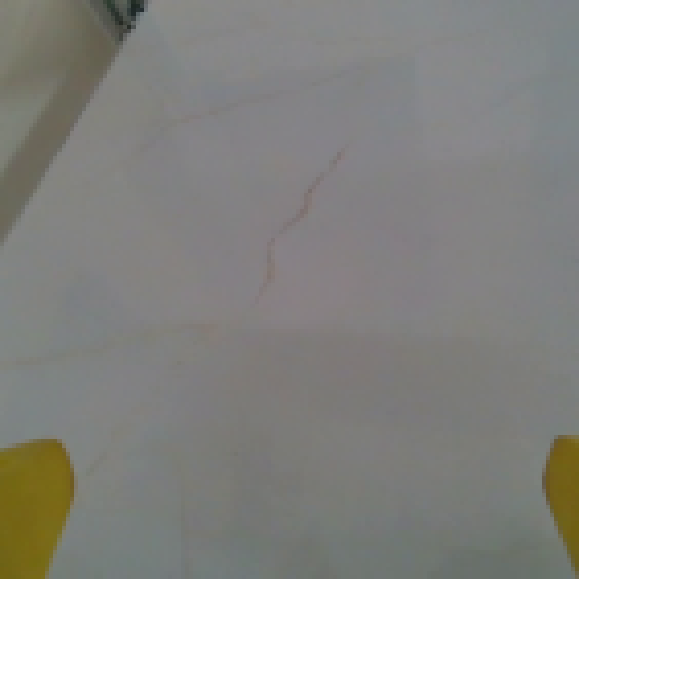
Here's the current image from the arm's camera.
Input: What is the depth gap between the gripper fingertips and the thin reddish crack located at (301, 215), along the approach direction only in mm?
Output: Approximately 151 millimeters.
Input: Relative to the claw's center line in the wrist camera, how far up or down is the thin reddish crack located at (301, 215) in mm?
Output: Nudge it 5 millimeters up.
